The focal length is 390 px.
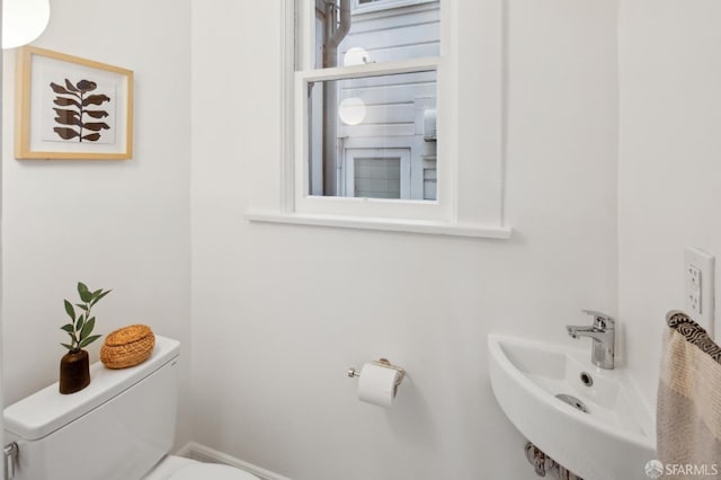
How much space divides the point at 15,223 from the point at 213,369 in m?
0.91

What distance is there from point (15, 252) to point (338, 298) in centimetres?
98

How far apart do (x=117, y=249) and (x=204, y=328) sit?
1.65ft

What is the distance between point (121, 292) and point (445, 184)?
123 cm

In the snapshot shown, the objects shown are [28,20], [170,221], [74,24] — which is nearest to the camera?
[28,20]

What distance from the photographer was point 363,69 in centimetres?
142

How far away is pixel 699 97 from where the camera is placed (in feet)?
2.19

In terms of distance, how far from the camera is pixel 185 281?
1674mm

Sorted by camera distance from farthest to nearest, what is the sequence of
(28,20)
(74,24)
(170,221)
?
(170,221) > (74,24) > (28,20)

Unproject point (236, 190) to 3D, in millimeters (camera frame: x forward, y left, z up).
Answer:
(1594, 514, 202)

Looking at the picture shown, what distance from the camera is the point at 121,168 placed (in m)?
1.38

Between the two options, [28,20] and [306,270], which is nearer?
[28,20]

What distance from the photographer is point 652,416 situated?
860mm

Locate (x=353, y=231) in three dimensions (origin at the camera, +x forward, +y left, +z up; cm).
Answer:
(139, 3, 3)

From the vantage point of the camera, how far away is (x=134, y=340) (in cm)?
119

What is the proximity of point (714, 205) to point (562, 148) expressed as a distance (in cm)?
53

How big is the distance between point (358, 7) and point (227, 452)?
1906 mm

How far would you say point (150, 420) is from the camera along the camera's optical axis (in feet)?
3.99

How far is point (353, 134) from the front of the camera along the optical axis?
1505 millimetres

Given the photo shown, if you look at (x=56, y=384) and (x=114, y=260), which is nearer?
(x=56, y=384)

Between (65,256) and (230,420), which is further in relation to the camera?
(230,420)

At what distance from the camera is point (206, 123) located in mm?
1620

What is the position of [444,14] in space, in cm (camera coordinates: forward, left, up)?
(130, -28, 76)
